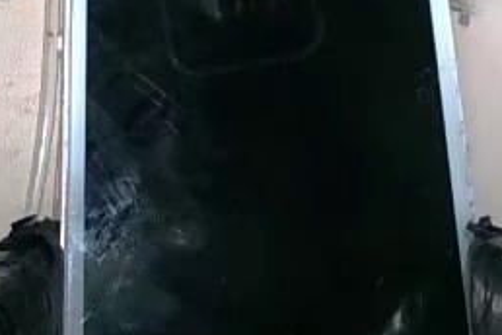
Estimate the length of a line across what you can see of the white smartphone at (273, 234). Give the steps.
Real span: about 5.2 cm
Opposite edges: (65, 234), (464, 234)
Apparent span = 464 - 65 = 399 px
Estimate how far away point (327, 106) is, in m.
0.10
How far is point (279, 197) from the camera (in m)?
0.10
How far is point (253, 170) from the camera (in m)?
0.10
